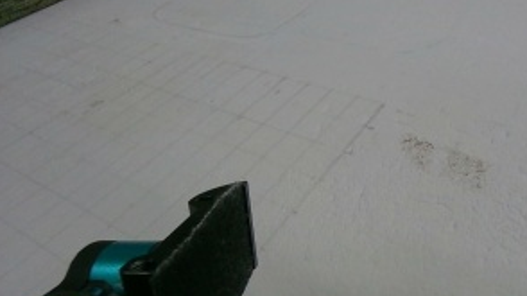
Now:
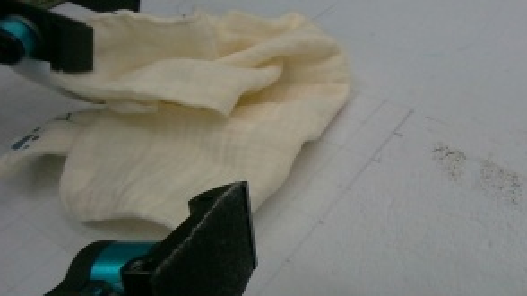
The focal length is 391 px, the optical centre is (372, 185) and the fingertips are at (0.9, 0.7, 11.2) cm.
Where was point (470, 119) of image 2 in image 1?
[438, 111]
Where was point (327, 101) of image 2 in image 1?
[301, 98]
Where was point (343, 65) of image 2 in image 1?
[317, 64]
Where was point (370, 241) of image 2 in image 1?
[341, 227]
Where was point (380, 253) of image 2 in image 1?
[351, 238]
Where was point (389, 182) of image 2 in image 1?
[360, 172]
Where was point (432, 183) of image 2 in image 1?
[402, 172]
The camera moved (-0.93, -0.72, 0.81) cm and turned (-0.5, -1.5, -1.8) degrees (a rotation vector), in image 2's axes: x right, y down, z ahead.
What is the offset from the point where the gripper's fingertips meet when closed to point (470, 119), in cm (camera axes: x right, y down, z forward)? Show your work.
In image 1: (438, 111)
Lens distortion: small
Corrected for the turn = (438, 111) rotated by (0.5, 1.5, 1.8) degrees = (451, 109)
Shift in x = 451 - 470 = -19 px
Pixels from centre = 451 - 372 = 79 px
Depth = (focal length * move right - pixels from centre * move ahead) / shift = (391 * (-0.93) - 79 * 0.81) / (-19) = (-363.63 - 63.99) / (-19) = -427.62 / (-19) = 22.5 cm
Right of the camera = (x - centre x) * depth / focal length = (470 - 372) * 22.5 / 391 = 5.6 cm
Down from the camera = (y - centre y) * depth / focal length = (119 - 185) * 22.5 / 391 = -3.8 cm
Offset = (right, down, depth) - fingertips = (5.6, -3.8, 22.5) - (0.9, 0.7, 11.2) = (4.7, -4.5, 11.3) cm
Would closing now pinch that exact spot? no
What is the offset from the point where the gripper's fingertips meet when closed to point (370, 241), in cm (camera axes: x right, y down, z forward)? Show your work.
In image 1: (341, 227)
Lens distortion: small
Corrected for the turn = (341, 227) rotated by (0.5, 1.5, 1.8) degrees = (350, 223)
Shift in x = 350 - 370 = -20 px
Pixels from centre = 350 - 372 = -22 px
Depth = (focal length * move right - pixels from centre * move ahead) / shift = (391 * (-0.93) - (-22) * 0.81) / (-20) = (-363.63 - (-17.82)) / (-20) = -345.81 / (-20) = 17.3 cm
Right of the camera = (x - centre x) * depth / focal length = (370 - 372) * 17.3 / 391 = -0.1 cm
Down from the camera = (y - centre y) * depth / focal length = (241 - 185) * 17.3 / 391 = 2.5 cm
Offset = (right, down, depth) - fingertips = (-0.1, 2.5, 17.3) - (0.9, 0.7, 11.2) = (-1.0, 1.8, 6.1) cm
Would closing now pinch that exact spot? no
